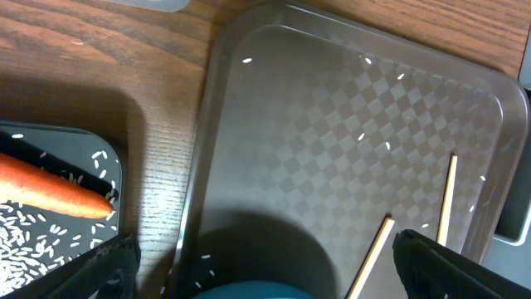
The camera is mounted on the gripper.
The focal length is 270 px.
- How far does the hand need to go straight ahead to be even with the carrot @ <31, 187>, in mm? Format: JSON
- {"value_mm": 70}
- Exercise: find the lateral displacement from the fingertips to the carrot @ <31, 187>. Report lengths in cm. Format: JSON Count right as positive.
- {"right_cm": -14.9}
